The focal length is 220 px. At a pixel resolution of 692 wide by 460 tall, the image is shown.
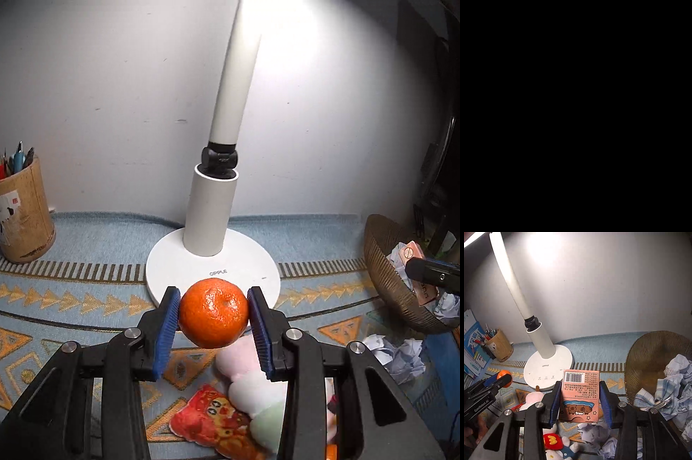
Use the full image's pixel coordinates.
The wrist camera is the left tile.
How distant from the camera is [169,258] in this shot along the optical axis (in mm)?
242

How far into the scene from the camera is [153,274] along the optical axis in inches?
8.62

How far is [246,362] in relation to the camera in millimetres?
154

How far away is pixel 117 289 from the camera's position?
209 millimetres

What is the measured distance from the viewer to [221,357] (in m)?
0.163

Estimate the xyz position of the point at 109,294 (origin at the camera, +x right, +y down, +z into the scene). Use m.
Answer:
(-0.129, 0.070, 0.202)

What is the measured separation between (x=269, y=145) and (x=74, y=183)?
10.83 inches

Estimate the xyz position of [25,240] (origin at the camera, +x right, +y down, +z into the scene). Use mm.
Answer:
(-248, 11, 177)

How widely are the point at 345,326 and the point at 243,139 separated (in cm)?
27.5

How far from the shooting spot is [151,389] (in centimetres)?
13.9

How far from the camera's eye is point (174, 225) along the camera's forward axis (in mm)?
312

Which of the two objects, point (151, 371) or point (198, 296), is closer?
point (151, 371)

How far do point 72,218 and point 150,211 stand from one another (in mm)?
128

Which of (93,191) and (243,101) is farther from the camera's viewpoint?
(93,191)

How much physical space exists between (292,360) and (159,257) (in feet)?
0.668

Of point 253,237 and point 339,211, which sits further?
point 339,211

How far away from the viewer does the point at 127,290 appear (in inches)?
8.37
